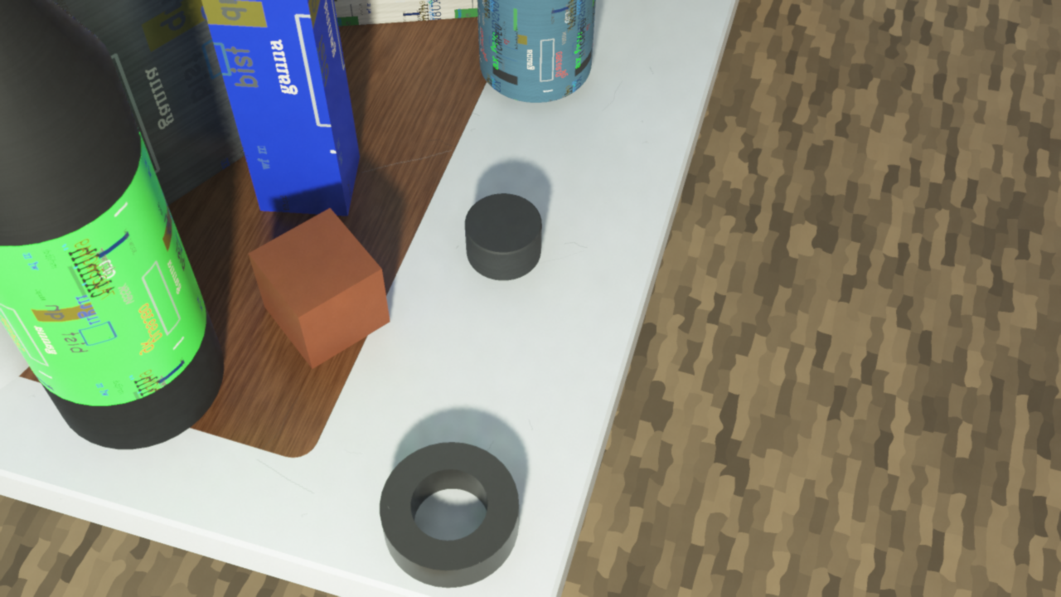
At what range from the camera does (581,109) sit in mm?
662

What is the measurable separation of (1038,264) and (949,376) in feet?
0.702

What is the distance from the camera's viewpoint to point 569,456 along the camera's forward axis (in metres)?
0.546

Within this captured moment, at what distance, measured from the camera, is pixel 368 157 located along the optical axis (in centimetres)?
64.2

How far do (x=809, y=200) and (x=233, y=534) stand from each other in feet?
3.876

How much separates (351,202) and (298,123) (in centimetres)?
7.0

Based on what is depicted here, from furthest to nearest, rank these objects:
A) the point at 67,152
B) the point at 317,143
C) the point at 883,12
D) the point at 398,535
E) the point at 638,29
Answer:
the point at 883,12 → the point at 638,29 → the point at 317,143 → the point at 398,535 → the point at 67,152

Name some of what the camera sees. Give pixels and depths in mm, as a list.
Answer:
- cylinder (503, 236): 585 mm
- block (321, 287): 543 mm

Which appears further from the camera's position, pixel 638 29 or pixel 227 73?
pixel 638 29

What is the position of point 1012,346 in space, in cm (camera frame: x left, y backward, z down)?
(-56.8, -145.7, 5.6)

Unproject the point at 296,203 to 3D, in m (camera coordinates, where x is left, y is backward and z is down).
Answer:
(0.116, -0.614, -0.047)

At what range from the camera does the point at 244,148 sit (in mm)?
582

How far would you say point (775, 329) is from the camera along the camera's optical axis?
1468mm

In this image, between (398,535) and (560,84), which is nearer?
(398,535)

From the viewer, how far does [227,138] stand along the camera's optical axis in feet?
2.044

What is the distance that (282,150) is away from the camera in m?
0.581

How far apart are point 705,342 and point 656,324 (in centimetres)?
6.2

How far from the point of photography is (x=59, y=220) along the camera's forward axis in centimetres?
41.8
